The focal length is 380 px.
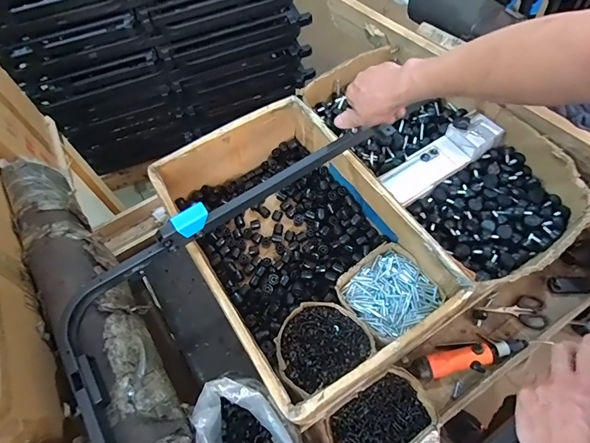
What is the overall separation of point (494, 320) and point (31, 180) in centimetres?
94.3

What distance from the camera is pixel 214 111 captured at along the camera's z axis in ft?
5.221

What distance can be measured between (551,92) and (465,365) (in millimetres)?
504

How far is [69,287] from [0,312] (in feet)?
0.313

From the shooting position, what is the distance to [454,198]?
79.2cm

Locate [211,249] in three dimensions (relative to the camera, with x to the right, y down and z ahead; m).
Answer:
(-0.175, 0.059, 0.805)

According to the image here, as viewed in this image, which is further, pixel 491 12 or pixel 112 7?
pixel 112 7

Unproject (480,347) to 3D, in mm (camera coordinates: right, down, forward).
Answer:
(343, 233, 708)

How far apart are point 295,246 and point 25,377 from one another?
49.6 cm

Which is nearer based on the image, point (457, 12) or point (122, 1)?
point (457, 12)

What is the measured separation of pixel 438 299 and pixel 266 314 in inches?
12.45

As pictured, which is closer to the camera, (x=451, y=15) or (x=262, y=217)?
(x=262, y=217)

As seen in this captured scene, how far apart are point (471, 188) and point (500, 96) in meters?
0.380

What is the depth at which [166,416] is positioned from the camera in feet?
1.757

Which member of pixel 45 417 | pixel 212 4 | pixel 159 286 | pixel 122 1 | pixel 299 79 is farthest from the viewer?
pixel 299 79

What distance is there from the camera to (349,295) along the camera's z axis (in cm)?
70.7

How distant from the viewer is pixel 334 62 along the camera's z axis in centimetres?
205.5

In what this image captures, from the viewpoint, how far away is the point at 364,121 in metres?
0.597

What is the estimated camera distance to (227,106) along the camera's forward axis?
1.623 meters

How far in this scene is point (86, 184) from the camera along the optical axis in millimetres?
1211

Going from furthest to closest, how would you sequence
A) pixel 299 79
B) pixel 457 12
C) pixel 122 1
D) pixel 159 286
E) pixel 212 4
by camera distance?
pixel 299 79
pixel 212 4
pixel 122 1
pixel 457 12
pixel 159 286

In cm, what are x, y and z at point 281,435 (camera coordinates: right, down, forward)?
(-1.9, 30.4, 54.3)

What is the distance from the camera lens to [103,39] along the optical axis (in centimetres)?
124.5
